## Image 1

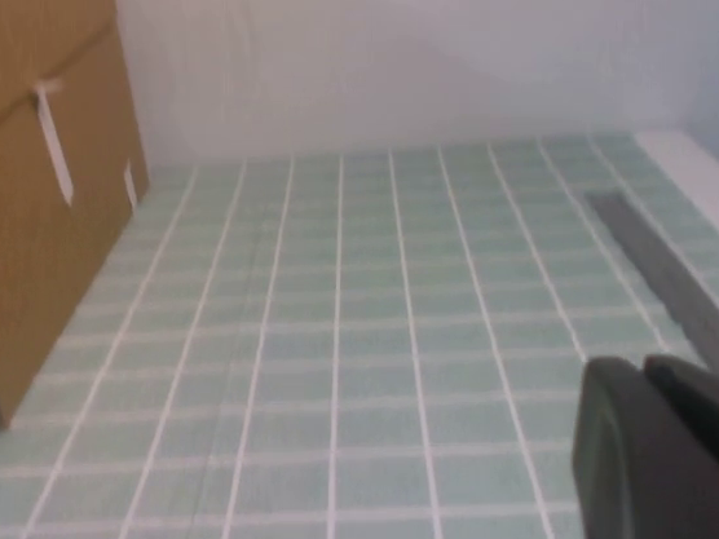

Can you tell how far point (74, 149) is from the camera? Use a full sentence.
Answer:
From where the picture was taken, point (74, 149) is about 564 millimetres away.
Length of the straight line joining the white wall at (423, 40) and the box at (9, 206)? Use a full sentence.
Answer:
The white wall at (423, 40) and the box at (9, 206) are 455 millimetres apart.
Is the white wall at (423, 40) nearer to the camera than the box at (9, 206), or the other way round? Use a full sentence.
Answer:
Checking the box at (9, 206) against the white wall at (423, 40), the one with less depth is the box.
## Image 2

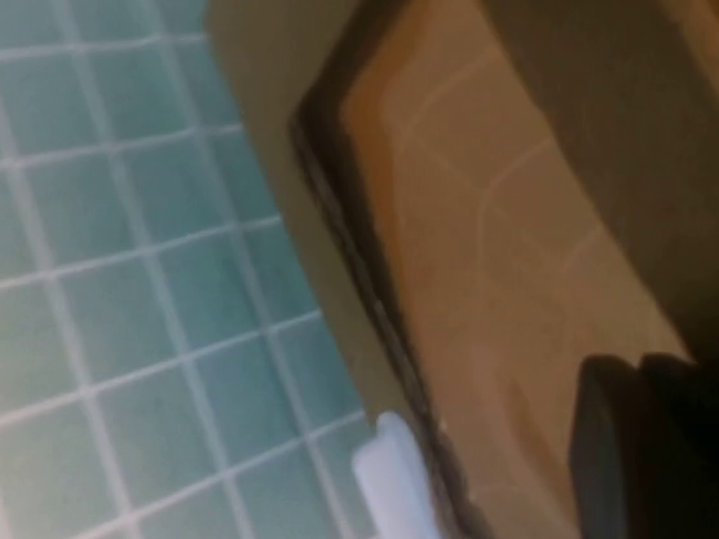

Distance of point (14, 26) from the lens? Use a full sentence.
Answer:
In this image, the depth of point (14, 26) is roughly 325 millimetres.
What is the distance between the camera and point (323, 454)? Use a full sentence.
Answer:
The depth of point (323, 454) is 327 millimetres.
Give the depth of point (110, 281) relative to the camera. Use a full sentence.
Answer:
The camera is separated from point (110, 281) by 307 millimetres.
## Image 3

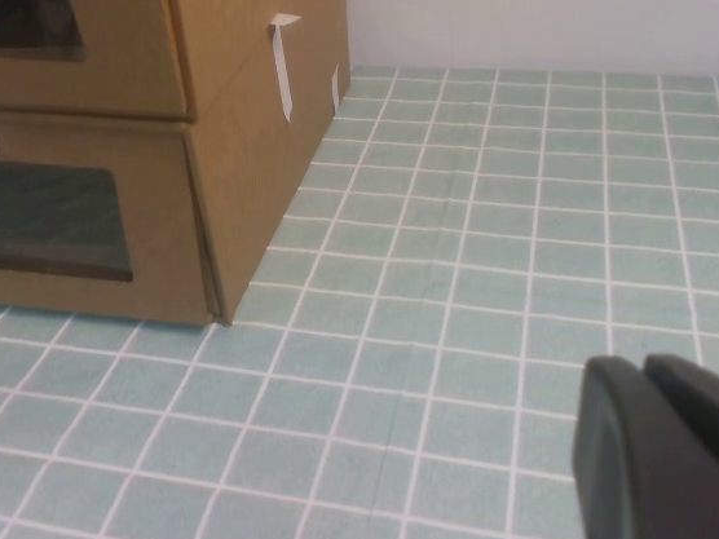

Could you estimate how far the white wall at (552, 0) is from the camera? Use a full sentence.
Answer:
Along the camera's viewing axis, the white wall at (552, 0) is 751 millimetres out.
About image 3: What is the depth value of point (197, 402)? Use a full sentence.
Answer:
The image puts point (197, 402) at a depth of 446 millimetres.
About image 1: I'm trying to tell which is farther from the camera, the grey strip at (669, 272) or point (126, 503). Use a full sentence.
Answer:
Depth comparison of the grey strip at (669, 272) and point (126, 503): the farther is the grey strip at (669, 272).
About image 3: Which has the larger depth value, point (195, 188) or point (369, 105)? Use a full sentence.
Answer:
Between point (369, 105) and point (195, 188), the one that lies farther from the camera is point (369, 105).
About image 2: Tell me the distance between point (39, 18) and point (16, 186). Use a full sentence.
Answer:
Point (39, 18) and point (16, 186) sit about 81 millimetres from each other.
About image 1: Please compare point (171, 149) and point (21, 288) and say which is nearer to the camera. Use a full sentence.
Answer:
Looking at point (171, 149) and point (21, 288), what sits nearer the lens is point (21, 288).
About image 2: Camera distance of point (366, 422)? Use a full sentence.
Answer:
The z-distance from the camera to point (366, 422) is 342 millimetres.
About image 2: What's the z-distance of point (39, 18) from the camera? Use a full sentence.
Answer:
Point (39, 18) lies at roughly 332 millimetres from the camera.
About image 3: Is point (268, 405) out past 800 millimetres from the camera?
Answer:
no
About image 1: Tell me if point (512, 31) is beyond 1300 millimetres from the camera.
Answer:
no
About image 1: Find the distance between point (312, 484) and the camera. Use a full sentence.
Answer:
Measured from the camera, point (312, 484) is 386 millimetres away.
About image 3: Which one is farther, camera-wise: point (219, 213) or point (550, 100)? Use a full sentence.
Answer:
Between point (550, 100) and point (219, 213), the one that lies farther from the camera is point (550, 100).
